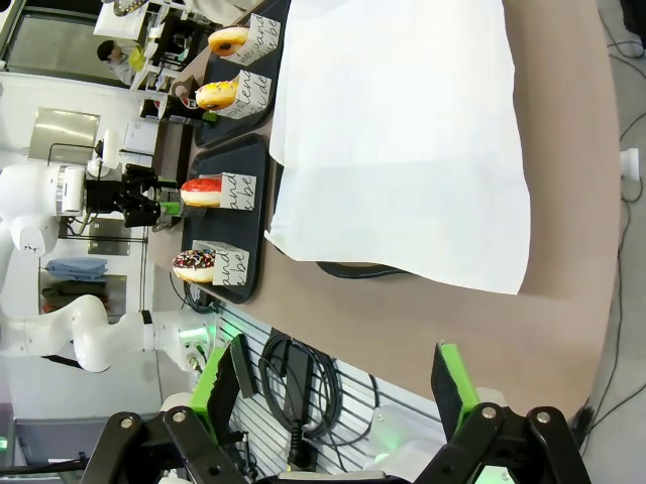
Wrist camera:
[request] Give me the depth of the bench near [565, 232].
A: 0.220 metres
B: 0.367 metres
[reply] A: 0.220 metres
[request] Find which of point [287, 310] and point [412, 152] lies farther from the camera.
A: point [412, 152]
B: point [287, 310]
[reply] B: point [287, 310]
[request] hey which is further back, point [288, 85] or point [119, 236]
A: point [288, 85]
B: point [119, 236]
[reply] B: point [119, 236]
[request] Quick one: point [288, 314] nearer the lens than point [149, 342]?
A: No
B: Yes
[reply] B: Yes
